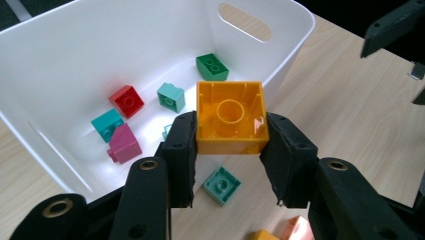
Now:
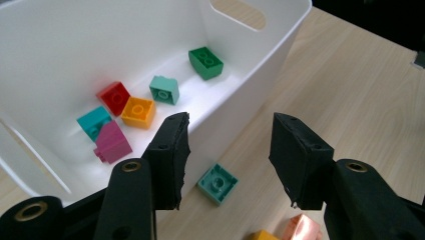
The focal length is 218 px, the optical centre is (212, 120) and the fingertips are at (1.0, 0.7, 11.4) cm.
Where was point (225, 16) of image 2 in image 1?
[232, 26]
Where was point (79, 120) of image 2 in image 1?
[93, 122]
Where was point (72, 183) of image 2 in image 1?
[90, 181]
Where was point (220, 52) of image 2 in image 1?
[226, 59]
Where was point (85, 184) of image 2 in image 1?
[99, 182]
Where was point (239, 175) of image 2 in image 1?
[242, 177]
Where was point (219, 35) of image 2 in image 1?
[225, 43]
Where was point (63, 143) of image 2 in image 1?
[77, 143]
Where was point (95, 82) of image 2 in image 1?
[107, 86]
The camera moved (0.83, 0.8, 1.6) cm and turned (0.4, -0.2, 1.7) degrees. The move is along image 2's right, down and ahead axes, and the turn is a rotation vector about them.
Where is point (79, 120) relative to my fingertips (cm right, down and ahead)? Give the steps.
Same point in image 1: (93, 122)
Lens distortion: small
Corrected for the turn = (93, 122) rotated by (-0.4, 0.2, -1.7) degrees = (94, 127)
Shift in x = 94 − 79 = 15 px
Pixels from centre = 94 − 212 = -118 px
Depth = (focal length × move right − pixels from centre × move ahead) / shift = (218 × 0.83 − (-118) × 1.6) / 15 = (180.94 − (-188.8)) / 15 = 369.74 / 15 = 24.6 cm
Right of the camera = (x − centre x) × depth / focal length = (79 − 212) × 24.6 / 218 = -15.0 cm
Down from the camera = (y − centre y) × depth / focal length = (120 − 120) × 24.6 / 218 = 0.0 cm
Offset = (right, down, depth) − fingertips = (-15.0, 0.0, 24.6) − (1.0, 0.7, 11.4) = (-16.0, -0.7, 13.2) cm
Between the fingers? no
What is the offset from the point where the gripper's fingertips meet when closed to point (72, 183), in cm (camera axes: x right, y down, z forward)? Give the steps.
Same point in image 1: (90, 181)
Lens distortion: small
Corrected for the turn = (90, 181) rotated by (-0.4, 0.2, -1.7) degrees = (93, 186)
Shift in x = 93 − 72 = 21 px
Pixels from centre = 93 − 212 = -119 px
Depth = (focal length × move right − pixels from centre × move ahead) / shift = (218 × 0.83 − (-119) × 1.6) / 21 = (180.94 − (-190.4)) / 21 = 371.34 / 21 = 17.7 cm
Right of the camera ≈ -11.5 cm
Down from the camera ≈ 5.2 cm
Offset = (right, down, depth) − fingertips = (-11.5, 5.2, 17.7) − (1.0, 0.7, 11.4) = (-12.5, 4.5, 6.3) cm
Between the fingers? no
